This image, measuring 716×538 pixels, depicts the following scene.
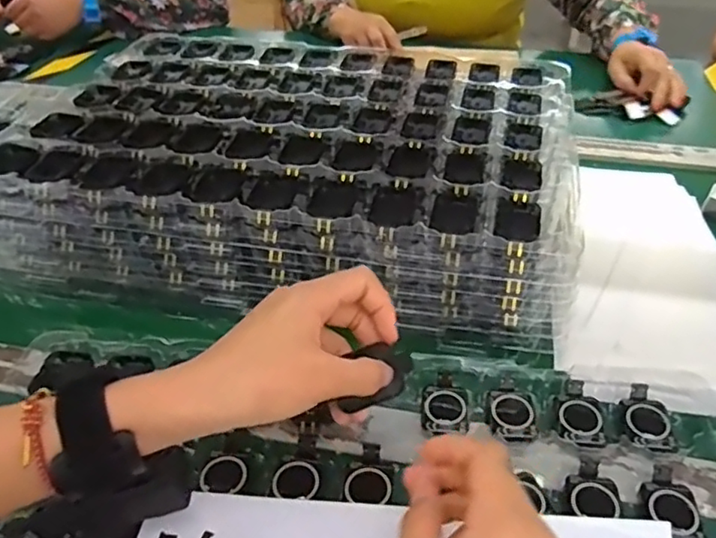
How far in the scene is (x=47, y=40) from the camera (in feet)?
3.286

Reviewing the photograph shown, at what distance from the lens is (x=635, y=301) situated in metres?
0.508

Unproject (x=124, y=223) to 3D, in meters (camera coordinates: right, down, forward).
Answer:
(-0.183, -0.036, 0.479)

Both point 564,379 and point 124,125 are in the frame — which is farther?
point 124,125

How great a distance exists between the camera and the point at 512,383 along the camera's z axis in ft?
1.403

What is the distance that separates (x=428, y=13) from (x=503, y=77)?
423mm

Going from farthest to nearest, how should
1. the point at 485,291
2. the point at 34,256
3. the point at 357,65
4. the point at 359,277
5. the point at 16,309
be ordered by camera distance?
the point at 16,309, the point at 357,65, the point at 34,256, the point at 485,291, the point at 359,277

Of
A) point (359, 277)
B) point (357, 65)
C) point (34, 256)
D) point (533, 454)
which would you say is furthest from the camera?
point (357, 65)

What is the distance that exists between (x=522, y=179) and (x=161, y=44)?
46.7cm

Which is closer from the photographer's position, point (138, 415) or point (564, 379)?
point (138, 415)

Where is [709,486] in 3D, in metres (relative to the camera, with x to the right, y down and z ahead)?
(0.221, 0.136, 0.362)

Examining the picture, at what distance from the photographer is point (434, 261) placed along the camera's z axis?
0.436 meters

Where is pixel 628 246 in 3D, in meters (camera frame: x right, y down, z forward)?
(0.264, -0.022, 0.562)

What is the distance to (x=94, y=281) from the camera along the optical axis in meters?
0.534

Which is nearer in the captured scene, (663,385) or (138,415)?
(138,415)

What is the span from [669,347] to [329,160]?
317 mm

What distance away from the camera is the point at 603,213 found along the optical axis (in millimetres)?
603

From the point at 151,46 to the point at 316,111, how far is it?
0.262 meters

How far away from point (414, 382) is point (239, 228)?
0.176 m

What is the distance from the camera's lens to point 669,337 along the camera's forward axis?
474 mm

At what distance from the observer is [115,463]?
285mm

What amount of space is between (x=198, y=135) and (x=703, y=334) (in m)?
0.464

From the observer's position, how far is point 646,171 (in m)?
0.675
